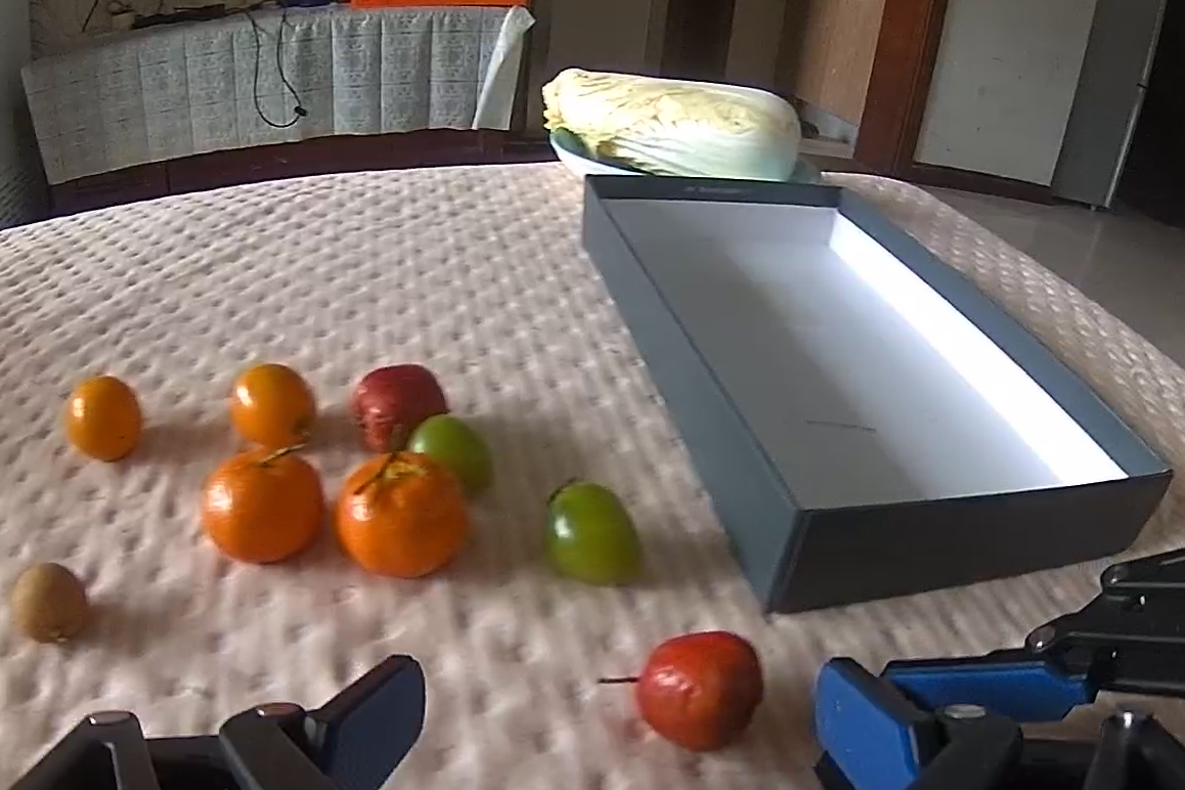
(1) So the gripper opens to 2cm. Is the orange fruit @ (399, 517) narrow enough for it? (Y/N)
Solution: N
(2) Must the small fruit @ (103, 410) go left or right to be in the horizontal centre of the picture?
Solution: right
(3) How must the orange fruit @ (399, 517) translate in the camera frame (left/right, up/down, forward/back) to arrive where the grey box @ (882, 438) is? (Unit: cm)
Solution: right: 17.2; up: 2.9; forward: 9.8
